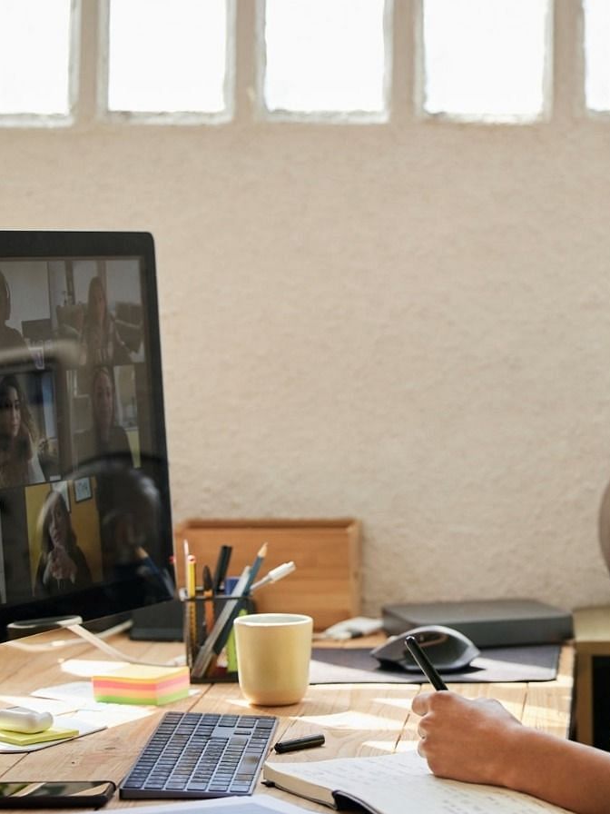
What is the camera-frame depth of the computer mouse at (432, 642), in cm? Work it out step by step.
Edge pixels: (371, 652), (478, 655)
Actual size across the view ≈ 16.9 cm
Size in pixels = √((478 - 371)² + (655 - 652)²) = 107 px
Focal length ≈ 1470 px
Depth = focal length × actual size / size in pixels = 1470 × 16.9 / 107 = 232.2 cm
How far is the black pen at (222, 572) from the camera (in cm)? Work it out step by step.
Edge pixels: (227, 544), (216, 594)
Actual size across the view ≈ 7.9 cm
Size in pixels = √((227 - 216)² + (594 - 544)²) = 51 px
Depth = focal length × actual size / size in pixels = 1470 × 7.9 / 51 = 227.7 cm
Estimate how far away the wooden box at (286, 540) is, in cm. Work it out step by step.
Edge pixels: (177, 562), (363, 561)
Actual size across the view ≈ 34.2 cm
Size in pixels = √((363 - 177)² + (562 - 561)²) = 186 px
Depth = focal length × actual size / size in pixels = 1470 × 34.2 / 186 = 270.3 cm
